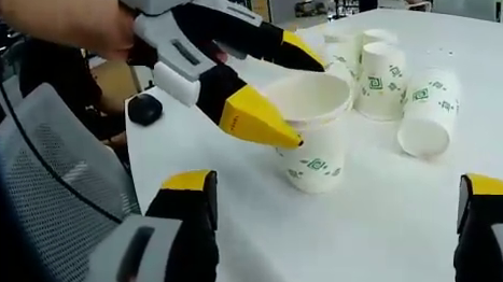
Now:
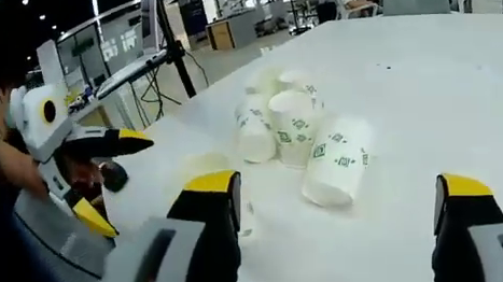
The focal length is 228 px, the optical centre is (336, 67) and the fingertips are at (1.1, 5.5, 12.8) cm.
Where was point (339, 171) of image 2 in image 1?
[442, 113]
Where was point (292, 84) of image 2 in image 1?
[381, 38]
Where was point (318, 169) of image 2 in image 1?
[421, 109]
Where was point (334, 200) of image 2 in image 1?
[428, 145]
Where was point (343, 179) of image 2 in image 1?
[445, 120]
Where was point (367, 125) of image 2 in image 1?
[457, 82]
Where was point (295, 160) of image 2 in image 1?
[379, 111]
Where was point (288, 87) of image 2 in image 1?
[377, 40]
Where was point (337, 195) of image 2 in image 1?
[437, 136]
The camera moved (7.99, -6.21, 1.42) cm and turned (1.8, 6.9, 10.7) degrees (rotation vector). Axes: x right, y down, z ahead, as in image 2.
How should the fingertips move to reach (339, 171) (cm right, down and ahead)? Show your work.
Match in image 1: (442, 113)
Lens distortion: too large to triangulate
Depth ~ 18.9 cm
Right of the camera ~ 0.3 cm
Down from the camera ~ 9.3 cm
From the fingertips = (right, down, depth) - fingertips = (0.3, 9.3, 18.9) - (1.1, 5.5, 12.8) = (-0.8, 3.8, 6.1) cm
If I closed now, would that point be between the fingertips? no
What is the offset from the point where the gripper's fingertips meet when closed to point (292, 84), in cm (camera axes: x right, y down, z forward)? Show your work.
Match in image 1: (381, 38)
Lens distortion: small
With the camera's turn undone = (381, 38) rotated by (-1.8, -6.9, -10.7) degrees = (348, 40)
Disparity in x = 348 - 292 = 56 px
Pixels from centre = 348 - 336 = 12 px
Depth = (focal length * move right - pixels from centre * move ahead) / disparity = (228 * 7.99 - 12 * 1.42) / 56 = (1821.72 - 17.04) / 56 = 1804.68 / 56 = 32.2 cm
Right of the camera ~ -6.3 cm
Down from the camera ~ 2.5 cm
From the fingertips = (right, down, depth) - fingertips = (-6.3, 2.5, 32.2) - (1.1, 5.5, 12.8) = (-7.4, -3.0, 19.4) cm
If I closed now, would that point be between the fingertips? no
